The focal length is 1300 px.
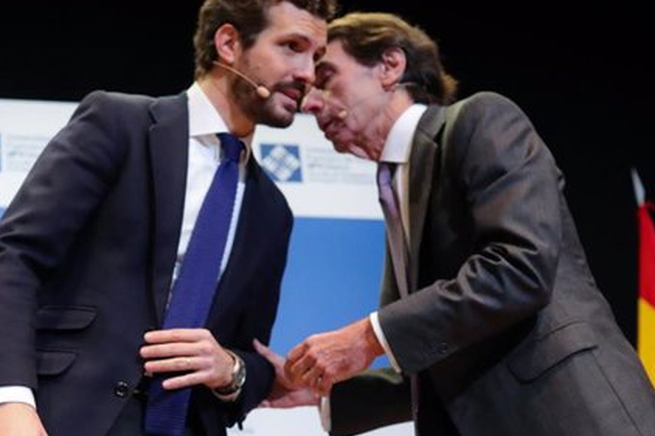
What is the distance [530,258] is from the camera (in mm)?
2409

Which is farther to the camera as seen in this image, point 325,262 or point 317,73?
point 325,262

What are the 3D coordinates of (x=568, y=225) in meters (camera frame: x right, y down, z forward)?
(0.50, 0.02, 2.69)

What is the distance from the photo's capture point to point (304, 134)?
15.9 ft

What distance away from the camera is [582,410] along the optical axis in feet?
8.00

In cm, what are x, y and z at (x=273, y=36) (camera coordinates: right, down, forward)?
(-12, -40, 292)

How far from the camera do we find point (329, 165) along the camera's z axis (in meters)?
4.84

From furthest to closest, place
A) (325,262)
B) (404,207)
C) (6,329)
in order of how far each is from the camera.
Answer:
(325,262), (404,207), (6,329)

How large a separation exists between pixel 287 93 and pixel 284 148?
1.92m

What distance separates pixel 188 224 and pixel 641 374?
37.0 inches

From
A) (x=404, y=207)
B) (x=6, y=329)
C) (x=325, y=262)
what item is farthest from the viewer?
(x=325, y=262)

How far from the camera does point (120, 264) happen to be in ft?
8.25

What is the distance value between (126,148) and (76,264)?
255 millimetres

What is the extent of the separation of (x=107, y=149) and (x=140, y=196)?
0.11 metres

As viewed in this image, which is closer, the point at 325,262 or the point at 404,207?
the point at 404,207

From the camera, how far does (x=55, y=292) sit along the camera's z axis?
2.49 m

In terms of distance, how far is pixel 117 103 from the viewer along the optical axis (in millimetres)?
2621

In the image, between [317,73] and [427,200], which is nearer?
[427,200]

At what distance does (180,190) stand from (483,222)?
59 cm

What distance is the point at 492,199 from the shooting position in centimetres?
249

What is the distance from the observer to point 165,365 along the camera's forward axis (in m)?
2.43

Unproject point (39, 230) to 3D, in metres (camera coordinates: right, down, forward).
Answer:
(-0.53, 0.02, 2.42)

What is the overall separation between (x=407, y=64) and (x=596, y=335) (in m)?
0.86
